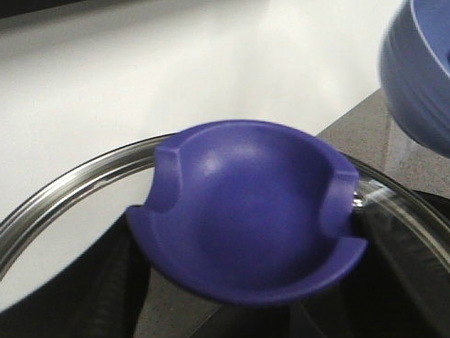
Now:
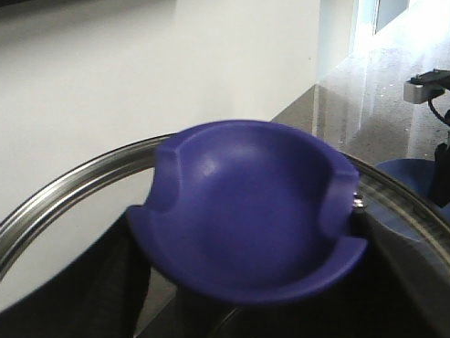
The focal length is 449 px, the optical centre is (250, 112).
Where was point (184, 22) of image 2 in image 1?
[277, 11]
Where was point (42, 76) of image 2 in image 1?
[157, 56]
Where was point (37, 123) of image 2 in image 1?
[150, 99]
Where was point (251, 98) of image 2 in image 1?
[331, 89]
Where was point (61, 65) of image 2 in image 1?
[172, 47]
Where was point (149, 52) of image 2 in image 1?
[244, 39]
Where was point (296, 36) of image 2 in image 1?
[377, 29]
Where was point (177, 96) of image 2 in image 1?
[265, 82]
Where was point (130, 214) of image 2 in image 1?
on the gripper
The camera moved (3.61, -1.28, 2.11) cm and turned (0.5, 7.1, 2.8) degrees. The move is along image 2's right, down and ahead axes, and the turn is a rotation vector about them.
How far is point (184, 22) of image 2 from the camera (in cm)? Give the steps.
Same point in image 1: (277, 11)
Lens distortion: small
With the camera's turn undone = (277, 11) rotated by (-0.5, -7.1, -2.8) degrees = (216, 15)
Disparity in x = 216 − 184 = 32 px
Pixels from centre = 216 − 250 = -34 px
Depth = (focal length × move right − pixels from centre × move ahead) / disparity = (449 × 3.61 − (-34) × 2.11) / 32 = (1620.89 − (-71.74)) / 32 = 1692.63 / 32 = 52.9 cm
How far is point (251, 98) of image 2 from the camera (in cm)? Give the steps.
Same point in image 1: (331, 89)
Lens distortion: small
With the camera's turn undone = (331, 89) rotated by (-0.5, -7.1, -2.8) degrees = (273, 91)
Disparity in x = 273 − 251 = 22 px
Pixels from centre = 273 − 250 = 23 px
Depth = (focal length × move right − pixels from centre × move ahead) / disparity = (449 × 3.61 − 23 × 2.11) / 22 = (1620.89 − 48.53) / 22 = 1572.36 / 22 = 71.5 cm
